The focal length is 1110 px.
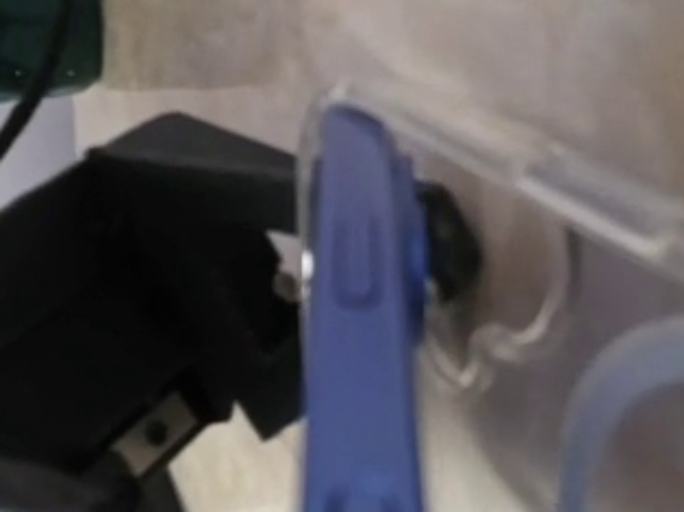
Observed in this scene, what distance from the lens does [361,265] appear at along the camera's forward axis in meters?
0.099

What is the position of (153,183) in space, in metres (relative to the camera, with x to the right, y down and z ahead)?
(-0.035, -0.014, 0.205)

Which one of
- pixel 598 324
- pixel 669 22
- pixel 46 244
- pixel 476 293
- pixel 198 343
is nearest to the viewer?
pixel 669 22

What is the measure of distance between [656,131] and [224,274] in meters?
0.104

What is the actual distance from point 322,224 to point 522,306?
6.0 cm

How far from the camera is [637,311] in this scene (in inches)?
5.22

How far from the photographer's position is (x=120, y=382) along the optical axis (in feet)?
0.699

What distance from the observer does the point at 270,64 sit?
0.264 meters

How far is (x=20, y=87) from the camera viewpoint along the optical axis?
1.642ft

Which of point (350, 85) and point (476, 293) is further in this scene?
point (350, 85)

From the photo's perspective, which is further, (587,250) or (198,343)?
(198,343)

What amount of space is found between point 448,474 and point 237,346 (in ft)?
0.168

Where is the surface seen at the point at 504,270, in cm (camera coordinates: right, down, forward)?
(2.4, 0.2, 16.4)

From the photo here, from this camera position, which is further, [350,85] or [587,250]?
[350,85]

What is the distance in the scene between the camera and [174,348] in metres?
0.224

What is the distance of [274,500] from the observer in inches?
11.94

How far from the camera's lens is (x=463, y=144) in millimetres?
172

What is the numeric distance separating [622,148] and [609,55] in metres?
0.012

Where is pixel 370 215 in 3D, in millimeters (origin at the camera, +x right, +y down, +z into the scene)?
(3, -4, 108)

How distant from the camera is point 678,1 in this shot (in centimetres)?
11.9

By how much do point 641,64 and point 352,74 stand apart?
94mm

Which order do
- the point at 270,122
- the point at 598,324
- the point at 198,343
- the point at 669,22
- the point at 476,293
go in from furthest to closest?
1. the point at 270,122
2. the point at 198,343
3. the point at 476,293
4. the point at 598,324
5. the point at 669,22
